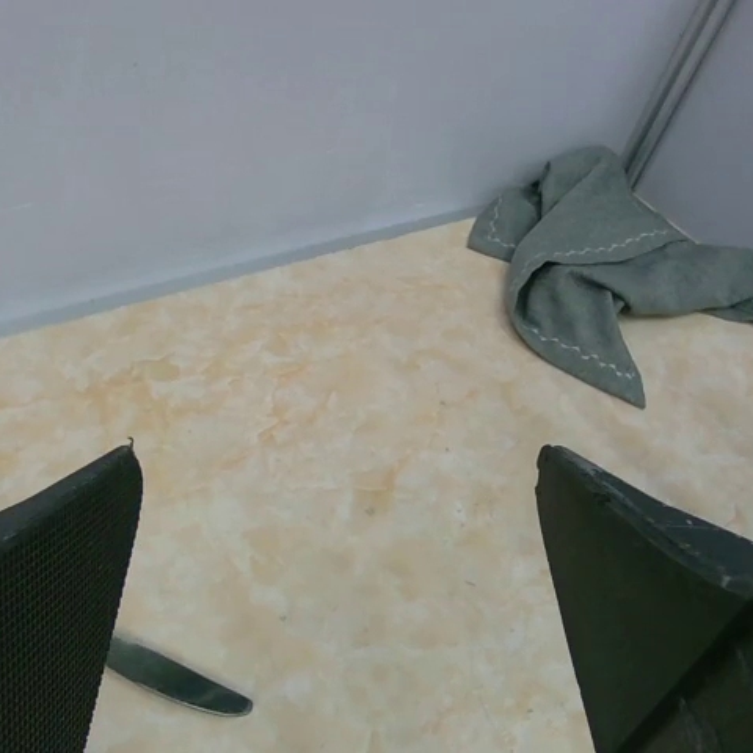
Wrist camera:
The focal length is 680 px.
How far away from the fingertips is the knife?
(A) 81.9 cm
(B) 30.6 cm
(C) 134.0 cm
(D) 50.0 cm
B
